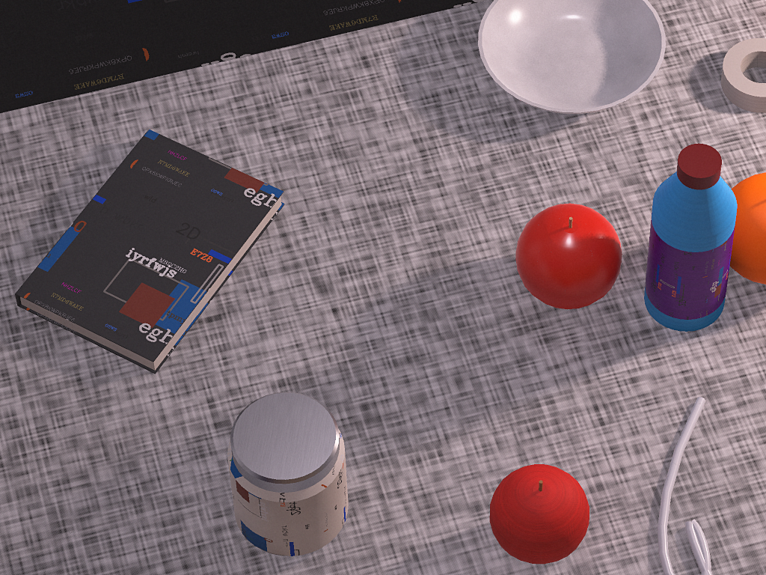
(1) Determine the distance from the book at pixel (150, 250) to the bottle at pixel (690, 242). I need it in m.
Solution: 0.40 meters
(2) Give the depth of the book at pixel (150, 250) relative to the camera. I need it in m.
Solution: 2.06 meters
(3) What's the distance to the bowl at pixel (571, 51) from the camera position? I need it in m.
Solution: 2.18 meters
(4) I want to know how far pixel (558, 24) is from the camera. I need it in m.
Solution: 2.19 meters
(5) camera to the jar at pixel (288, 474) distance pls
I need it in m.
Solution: 1.85 meters
